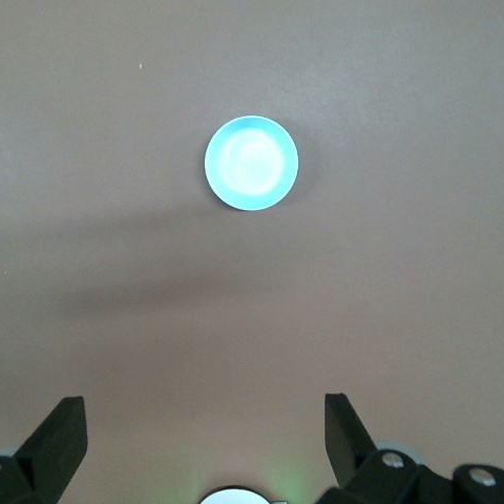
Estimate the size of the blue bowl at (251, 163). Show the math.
Physical size ≈ 12.1 cm
Edges: (251, 116), (251, 210)
Size in the image = 210 - 116 = 94 px
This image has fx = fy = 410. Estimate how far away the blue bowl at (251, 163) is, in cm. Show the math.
Depth = focal length · physical size / size in the image = 410 · 12.1 / 94 = 52.8 cm
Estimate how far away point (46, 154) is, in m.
0.57
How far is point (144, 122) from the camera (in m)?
0.56
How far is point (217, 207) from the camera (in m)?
0.58
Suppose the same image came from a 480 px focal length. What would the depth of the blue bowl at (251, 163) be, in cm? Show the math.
Depth = focal length · physical size / size in the image = 480 · 12.1 / 94 = 61.8 cm
